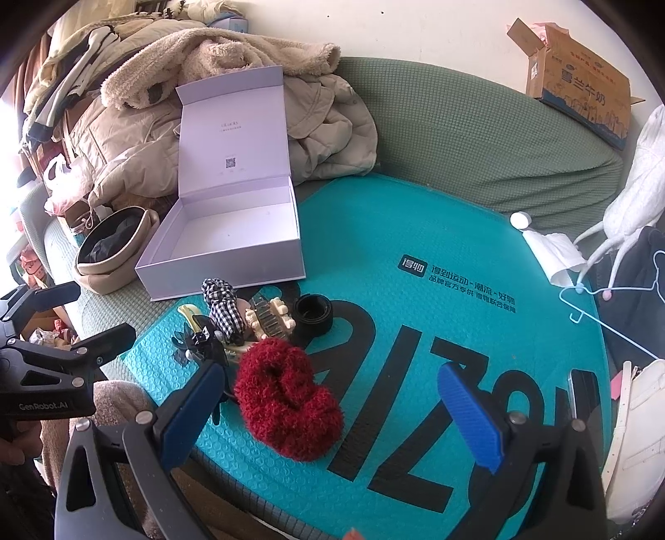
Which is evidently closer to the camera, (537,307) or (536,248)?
(537,307)

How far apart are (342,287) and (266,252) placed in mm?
103

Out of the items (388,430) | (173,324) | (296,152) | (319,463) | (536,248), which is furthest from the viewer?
(296,152)

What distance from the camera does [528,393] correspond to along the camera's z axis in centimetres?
20.7

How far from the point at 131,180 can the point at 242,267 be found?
336 mm

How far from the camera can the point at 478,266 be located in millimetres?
357

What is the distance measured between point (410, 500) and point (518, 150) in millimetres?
692

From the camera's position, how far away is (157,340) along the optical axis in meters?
0.25

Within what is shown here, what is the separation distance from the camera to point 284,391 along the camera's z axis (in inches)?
7.30

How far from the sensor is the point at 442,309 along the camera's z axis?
29.7 centimetres

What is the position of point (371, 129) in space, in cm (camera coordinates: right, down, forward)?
(10.7, -40.9, 56.6)

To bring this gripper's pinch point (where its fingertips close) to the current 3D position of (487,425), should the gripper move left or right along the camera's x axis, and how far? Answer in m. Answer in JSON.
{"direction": "right", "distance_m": 0.049}

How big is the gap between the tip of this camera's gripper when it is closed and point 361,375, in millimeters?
125

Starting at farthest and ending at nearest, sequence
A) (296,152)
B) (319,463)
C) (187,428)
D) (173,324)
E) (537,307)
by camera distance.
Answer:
(296,152), (537,307), (173,324), (319,463), (187,428)

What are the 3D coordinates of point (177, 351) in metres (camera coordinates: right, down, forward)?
(-0.172, 0.072, 0.244)

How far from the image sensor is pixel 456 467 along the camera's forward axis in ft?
0.54

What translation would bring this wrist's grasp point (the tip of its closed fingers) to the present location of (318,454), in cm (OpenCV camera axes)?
(-1.0, 8.6, 2.9)

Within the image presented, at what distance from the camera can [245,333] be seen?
232 millimetres

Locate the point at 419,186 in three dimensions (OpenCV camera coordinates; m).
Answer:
(0.216, -0.247, 0.562)

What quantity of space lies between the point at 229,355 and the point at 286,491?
135 mm

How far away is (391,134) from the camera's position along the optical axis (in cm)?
56.3

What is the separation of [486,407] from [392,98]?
676 mm

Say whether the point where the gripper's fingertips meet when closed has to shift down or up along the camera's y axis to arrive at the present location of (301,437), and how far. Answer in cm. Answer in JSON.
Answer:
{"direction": "down", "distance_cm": 6.9}

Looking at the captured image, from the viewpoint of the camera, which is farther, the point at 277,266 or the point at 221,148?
the point at 221,148

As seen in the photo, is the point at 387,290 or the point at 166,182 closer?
the point at 387,290

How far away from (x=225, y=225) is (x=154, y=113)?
1.144 ft

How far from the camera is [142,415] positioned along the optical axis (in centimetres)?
6.2
